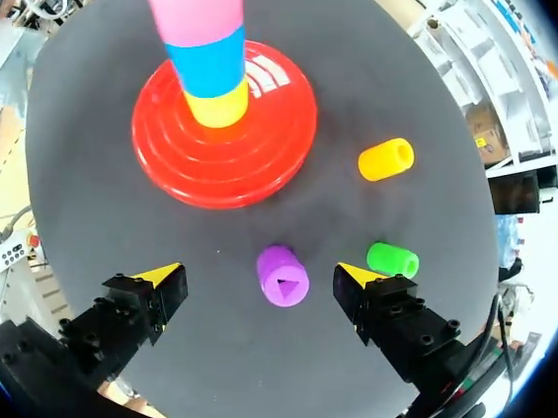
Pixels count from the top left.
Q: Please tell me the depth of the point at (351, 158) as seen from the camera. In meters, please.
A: 0.193 meters
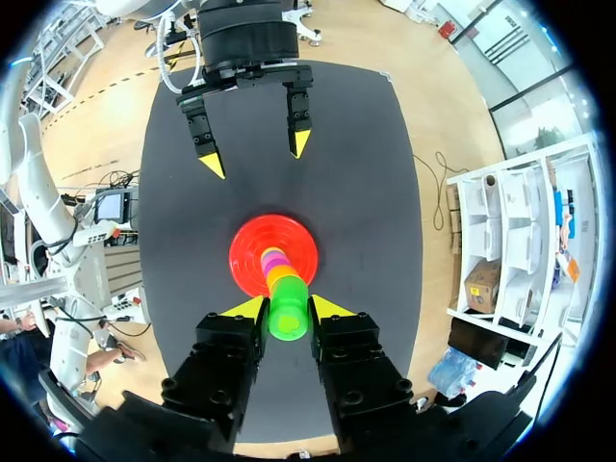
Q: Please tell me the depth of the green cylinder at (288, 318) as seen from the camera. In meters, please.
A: 0.103 meters
